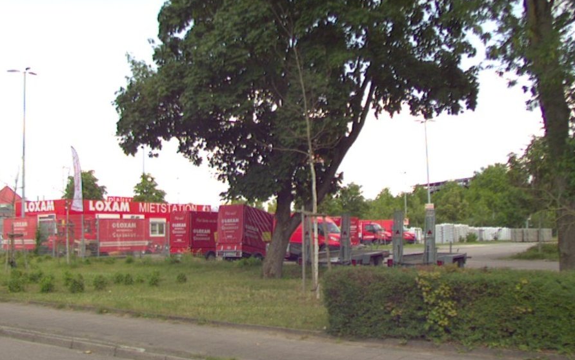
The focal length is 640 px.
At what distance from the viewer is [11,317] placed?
490 inches

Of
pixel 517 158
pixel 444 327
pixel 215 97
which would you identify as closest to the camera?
pixel 444 327

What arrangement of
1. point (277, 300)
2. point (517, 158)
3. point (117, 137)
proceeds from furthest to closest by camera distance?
1. point (517, 158)
2. point (117, 137)
3. point (277, 300)

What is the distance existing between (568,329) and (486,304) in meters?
0.94

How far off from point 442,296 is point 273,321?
332 cm

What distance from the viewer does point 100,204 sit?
44617mm

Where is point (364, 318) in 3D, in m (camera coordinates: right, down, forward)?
(1.03, 1.84, 8.78)

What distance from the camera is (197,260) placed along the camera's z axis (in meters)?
26.9

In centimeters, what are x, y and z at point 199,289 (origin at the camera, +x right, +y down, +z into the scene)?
(-239, 286, 1709)

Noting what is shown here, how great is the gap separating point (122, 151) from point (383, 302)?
45.3ft

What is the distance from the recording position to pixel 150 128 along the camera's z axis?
1885 cm

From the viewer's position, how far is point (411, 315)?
849 cm

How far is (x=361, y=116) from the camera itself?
18.9 m

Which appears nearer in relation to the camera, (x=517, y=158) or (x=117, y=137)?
(x=117, y=137)

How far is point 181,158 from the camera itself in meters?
21.5

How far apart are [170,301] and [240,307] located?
192cm

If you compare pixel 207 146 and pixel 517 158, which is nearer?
pixel 207 146

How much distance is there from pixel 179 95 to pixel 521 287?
43.8ft

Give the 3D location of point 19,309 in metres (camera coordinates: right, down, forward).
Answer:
(-5.78, 2.71, 13.32)

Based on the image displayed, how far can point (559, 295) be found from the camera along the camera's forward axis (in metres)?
7.54

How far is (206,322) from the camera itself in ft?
34.7

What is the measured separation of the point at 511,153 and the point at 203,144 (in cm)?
1658

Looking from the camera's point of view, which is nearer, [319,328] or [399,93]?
[319,328]
